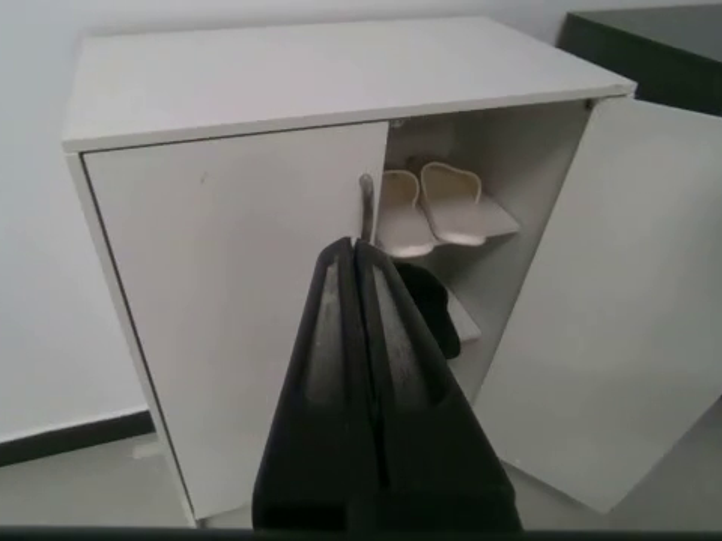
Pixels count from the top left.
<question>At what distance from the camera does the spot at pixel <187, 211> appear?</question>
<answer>About 14 in from the camera.</answer>
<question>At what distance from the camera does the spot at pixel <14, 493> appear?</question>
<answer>About 31 in from the camera.</answer>
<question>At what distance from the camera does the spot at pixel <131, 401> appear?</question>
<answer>About 33 in from the camera.</answer>
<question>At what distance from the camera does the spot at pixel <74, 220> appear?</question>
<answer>About 23 in from the camera.</answer>
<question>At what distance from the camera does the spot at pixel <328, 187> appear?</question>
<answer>About 16 in from the camera.</answer>
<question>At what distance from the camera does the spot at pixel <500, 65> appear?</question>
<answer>About 19 in from the camera.</answer>
